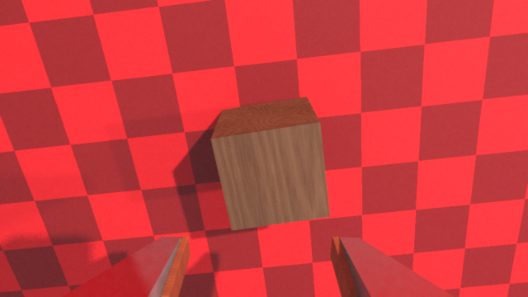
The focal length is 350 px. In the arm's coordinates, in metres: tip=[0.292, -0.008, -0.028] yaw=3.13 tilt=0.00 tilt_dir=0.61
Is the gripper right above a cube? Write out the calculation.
Cube: at (271, 163)
Going straight down, the gripper lands at: (260, 184)
Offset right in the image ≈ 0.004 m
Offset up in the image ≈ 0.010 m
Image right, in the arm's axes = (cos(yaw), sin(yaw)) = (cos(3.13), sin(3.13)) = (-1.000, 0.012)
Image up, in the arm's axes = (-sin(yaw), cos(yaw)) = (-0.012, -1.000)
Move = offset right × image right + offset up × image up = 0.004 × (-1.000, 0.012) + 0.010 × (-0.012, -1.000) = (-0.004, -0.010) m
New position = tip + move = (0.292, -0.008) + (-0.004, -0.010) = (0.288, -0.018) m
Distance to move = √((-0.004)² + (-0.010)²) = 0.011 m
Lined up (within 0.02 m)? 0.011 < 0.02, so yes
